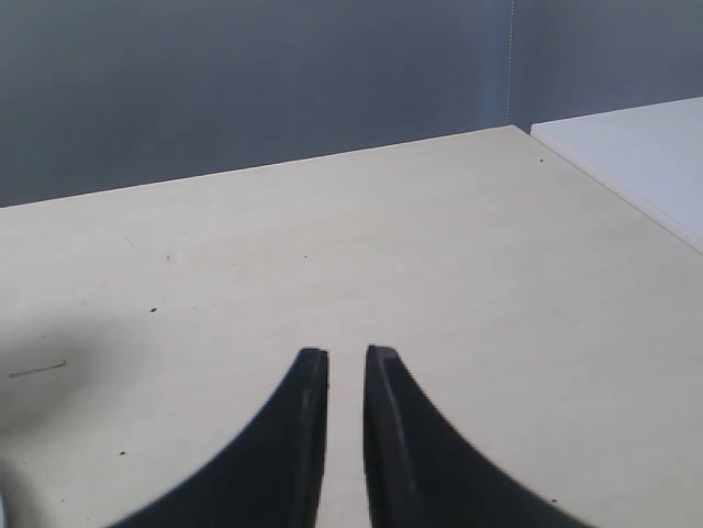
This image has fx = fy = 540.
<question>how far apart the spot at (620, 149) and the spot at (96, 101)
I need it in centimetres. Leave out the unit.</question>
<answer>72.2</answer>
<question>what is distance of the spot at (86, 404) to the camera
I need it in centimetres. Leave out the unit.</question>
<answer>39.7</answer>
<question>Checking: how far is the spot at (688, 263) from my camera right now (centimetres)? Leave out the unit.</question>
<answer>47.9</answer>
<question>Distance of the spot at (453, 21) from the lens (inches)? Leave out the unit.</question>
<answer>32.3</answer>
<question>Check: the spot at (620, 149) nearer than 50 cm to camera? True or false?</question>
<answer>false</answer>
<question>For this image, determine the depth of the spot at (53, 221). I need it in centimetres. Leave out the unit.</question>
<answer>65.0</answer>
